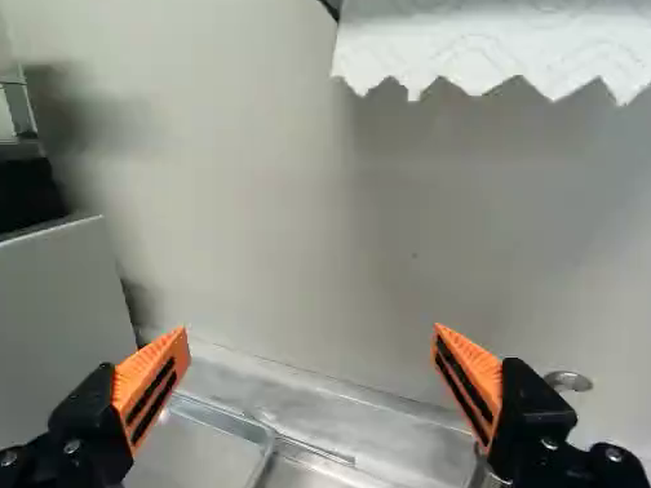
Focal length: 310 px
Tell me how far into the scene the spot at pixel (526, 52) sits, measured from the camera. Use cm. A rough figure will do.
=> ~12 centimetres
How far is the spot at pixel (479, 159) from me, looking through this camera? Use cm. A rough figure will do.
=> ~30 centimetres
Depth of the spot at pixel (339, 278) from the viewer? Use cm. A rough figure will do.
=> ~38 centimetres
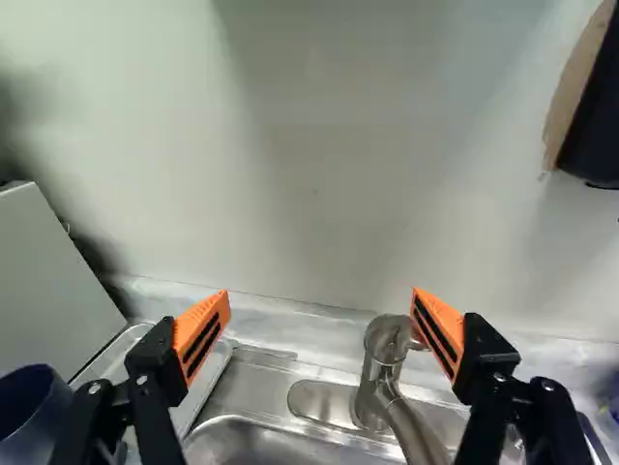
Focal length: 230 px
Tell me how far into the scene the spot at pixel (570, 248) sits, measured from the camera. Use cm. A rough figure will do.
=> ~27 centimetres
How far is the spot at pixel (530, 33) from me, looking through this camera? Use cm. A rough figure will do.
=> ~18 centimetres
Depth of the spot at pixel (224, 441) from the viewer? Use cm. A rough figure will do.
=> ~34 centimetres
